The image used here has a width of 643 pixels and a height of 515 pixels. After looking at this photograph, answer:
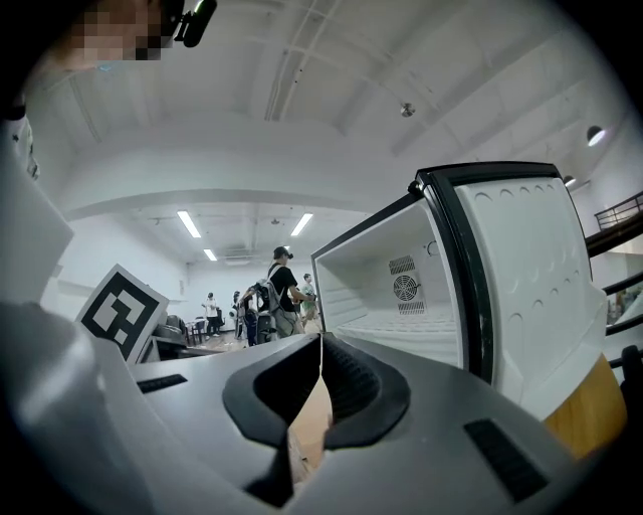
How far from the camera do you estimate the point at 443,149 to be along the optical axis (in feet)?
7.700

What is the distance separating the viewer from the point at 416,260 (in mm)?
410

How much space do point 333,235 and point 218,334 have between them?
4667 millimetres

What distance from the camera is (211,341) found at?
335.2 cm

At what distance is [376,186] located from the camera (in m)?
2.206

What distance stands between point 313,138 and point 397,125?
1.571 metres

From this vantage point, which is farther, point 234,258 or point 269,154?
point 234,258

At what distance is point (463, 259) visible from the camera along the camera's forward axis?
0.141 m

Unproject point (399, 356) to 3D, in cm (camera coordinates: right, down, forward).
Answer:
(4.1, 5.3, 6.7)

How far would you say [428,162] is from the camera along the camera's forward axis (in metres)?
2.745

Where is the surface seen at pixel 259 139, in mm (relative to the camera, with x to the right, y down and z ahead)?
(-758, -1417, 1488)

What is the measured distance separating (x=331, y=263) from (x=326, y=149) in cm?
209.8

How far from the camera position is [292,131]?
5.692ft

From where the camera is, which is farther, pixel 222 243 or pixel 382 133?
pixel 222 243

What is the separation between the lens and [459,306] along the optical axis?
5.94 inches

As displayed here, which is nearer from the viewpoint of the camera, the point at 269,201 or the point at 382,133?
the point at 269,201

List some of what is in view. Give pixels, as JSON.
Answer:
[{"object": "shelf", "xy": [402, 324]}]

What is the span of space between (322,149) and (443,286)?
2.232 meters
